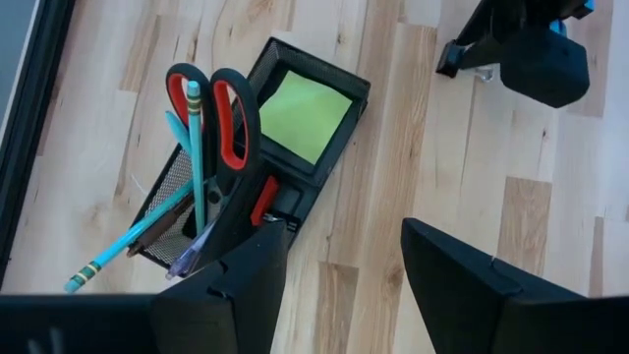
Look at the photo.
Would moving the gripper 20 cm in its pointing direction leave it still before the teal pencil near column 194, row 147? nope
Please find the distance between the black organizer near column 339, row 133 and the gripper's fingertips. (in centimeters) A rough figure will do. 22 cm
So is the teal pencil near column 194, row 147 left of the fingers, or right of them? left
